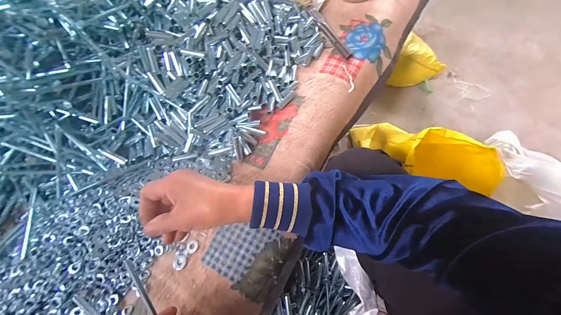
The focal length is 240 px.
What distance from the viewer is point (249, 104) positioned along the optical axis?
451 mm

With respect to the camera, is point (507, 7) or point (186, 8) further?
point (507, 7)

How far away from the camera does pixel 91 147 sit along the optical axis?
40.2cm

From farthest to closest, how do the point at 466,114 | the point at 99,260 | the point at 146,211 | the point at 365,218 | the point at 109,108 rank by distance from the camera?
the point at 466,114 → the point at 109,108 → the point at 99,260 → the point at 146,211 → the point at 365,218

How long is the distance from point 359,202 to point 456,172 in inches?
22.13

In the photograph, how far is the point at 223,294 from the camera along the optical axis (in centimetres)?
30.3

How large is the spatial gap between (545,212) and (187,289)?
827 millimetres

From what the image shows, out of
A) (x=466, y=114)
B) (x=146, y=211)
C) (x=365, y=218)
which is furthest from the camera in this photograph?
(x=466, y=114)

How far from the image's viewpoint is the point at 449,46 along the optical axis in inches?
49.04

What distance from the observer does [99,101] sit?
1.380ft

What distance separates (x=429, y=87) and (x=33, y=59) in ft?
4.225

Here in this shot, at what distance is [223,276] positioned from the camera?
0.311 m

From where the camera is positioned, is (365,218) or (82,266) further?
(82,266)

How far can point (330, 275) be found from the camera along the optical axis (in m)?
0.488

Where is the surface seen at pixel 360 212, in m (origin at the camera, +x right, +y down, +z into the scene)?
(0.085, 0.058, 0.249)

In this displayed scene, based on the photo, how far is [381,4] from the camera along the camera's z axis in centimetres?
55.2

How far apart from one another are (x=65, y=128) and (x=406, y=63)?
114.5cm

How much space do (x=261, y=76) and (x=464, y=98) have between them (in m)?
0.987

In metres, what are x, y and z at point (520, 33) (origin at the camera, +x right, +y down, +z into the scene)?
(1.202, -0.623, 1.184)

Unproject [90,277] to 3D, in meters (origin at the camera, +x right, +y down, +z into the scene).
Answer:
(-0.247, 0.157, 0.307)

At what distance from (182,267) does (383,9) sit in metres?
0.658

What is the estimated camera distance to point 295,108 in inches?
17.10

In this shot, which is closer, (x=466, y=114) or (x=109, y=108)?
(x=109, y=108)
